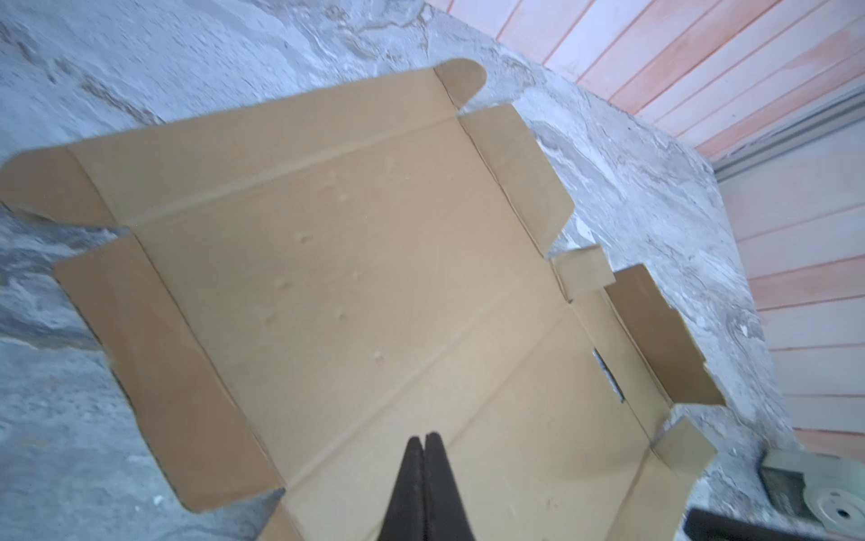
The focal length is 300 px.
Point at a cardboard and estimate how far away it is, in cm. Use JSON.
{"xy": [329, 303], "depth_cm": 20.5}
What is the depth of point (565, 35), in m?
0.373
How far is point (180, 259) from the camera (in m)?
0.175
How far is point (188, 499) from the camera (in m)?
0.152
